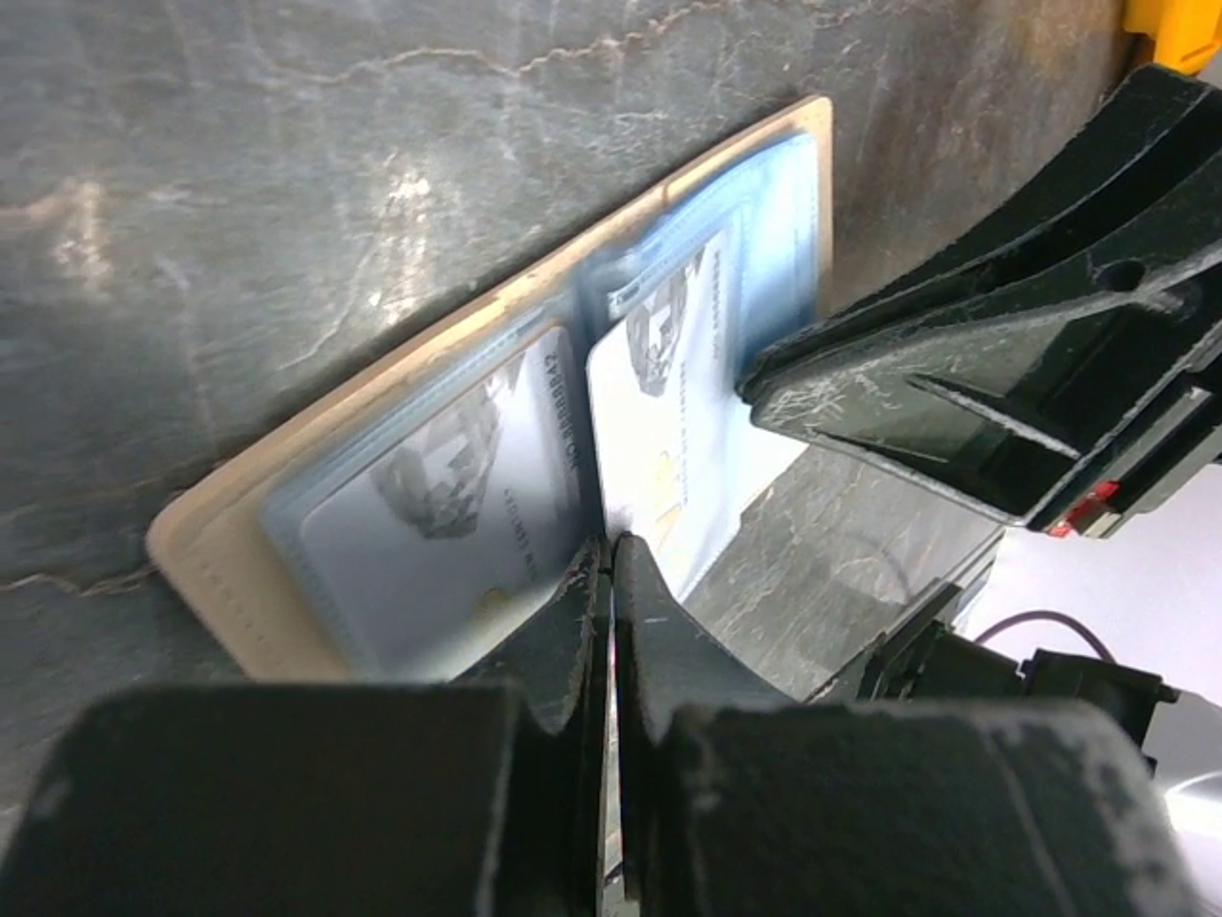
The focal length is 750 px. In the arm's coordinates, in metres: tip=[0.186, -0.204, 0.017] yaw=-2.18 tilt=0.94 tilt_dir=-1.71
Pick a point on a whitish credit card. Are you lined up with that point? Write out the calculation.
Whitish credit card: pixel (461, 526)
Where the gripper would land, going straight down: (563, 536)
Gap right in the picture ~ -0.032 m
Gap up in the picture ~ 0.021 m
Picture right, in the arm's axes = (cos(yaw), sin(yaw)) = (cos(-2.18), sin(-2.18)) = (-0.572, -0.820)
Picture up, in the arm's axes = (-sin(yaw), cos(yaw)) = (0.820, -0.572)
Move = gap right * picture right + gap up * picture up = -0.032 * (-0.572, -0.820) + 0.021 * (0.820, -0.572) = (0.036, 0.014) m
Target = tip + move = (0.186, -0.204) + (0.036, 0.014) = (0.222, -0.190) m
Distance to move = sqrt(0.036**2 + 0.014**2) = 0.039 m
Lined up (within 0.02 m)? 0.039 >= 0.02, so no
